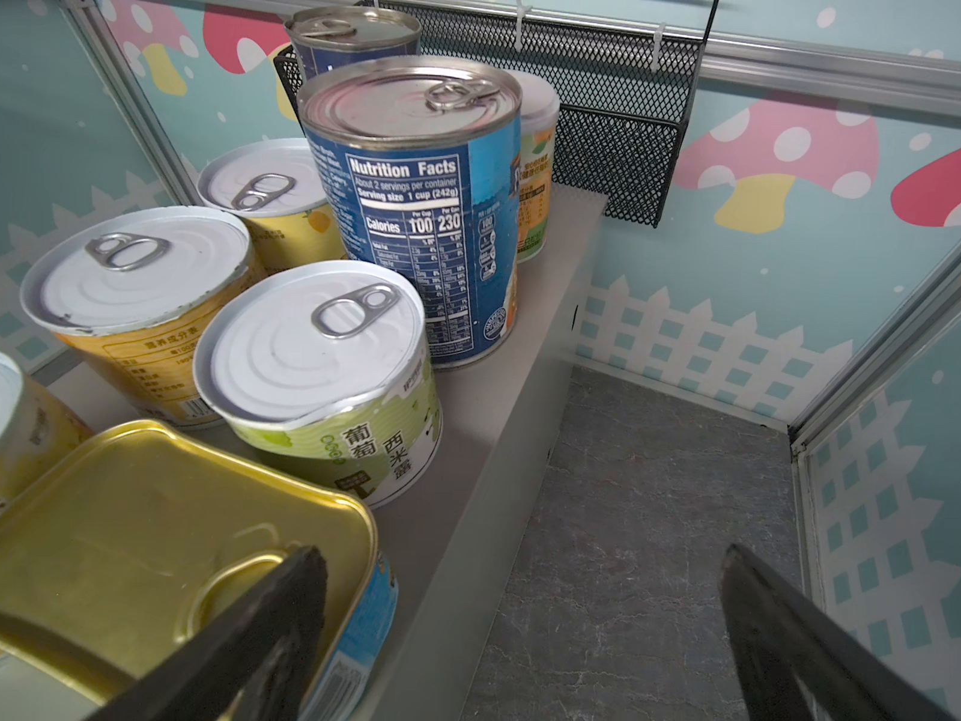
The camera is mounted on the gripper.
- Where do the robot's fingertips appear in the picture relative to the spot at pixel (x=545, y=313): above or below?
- below
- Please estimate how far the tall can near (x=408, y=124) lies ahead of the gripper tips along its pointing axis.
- 9.7 cm
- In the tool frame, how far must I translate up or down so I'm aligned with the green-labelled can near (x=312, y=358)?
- up 2.2 cm
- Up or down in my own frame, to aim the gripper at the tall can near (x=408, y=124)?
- up
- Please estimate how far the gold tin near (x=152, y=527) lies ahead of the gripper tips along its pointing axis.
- 1.6 cm
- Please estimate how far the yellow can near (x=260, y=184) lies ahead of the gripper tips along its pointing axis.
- 15.9 cm
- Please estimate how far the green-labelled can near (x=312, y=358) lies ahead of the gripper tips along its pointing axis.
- 5.9 cm
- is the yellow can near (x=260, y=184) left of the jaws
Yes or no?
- yes
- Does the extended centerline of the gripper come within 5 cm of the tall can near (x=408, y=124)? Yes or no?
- no
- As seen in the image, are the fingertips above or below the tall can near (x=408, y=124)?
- below
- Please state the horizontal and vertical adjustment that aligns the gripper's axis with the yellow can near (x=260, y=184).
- left 13.1 cm, up 6.3 cm
